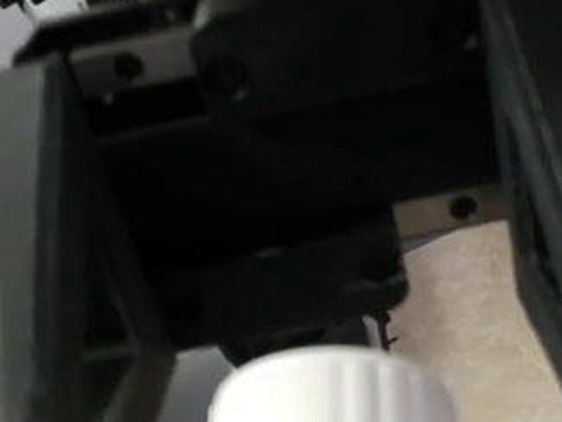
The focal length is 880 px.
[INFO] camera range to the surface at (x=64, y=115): 13.7 cm
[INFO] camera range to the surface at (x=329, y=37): 14.3 cm
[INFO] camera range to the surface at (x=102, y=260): 14.6 cm
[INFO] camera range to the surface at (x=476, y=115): 15.8 cm
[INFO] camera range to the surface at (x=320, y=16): 14.2 cm
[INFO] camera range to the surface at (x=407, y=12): 14.2 cm
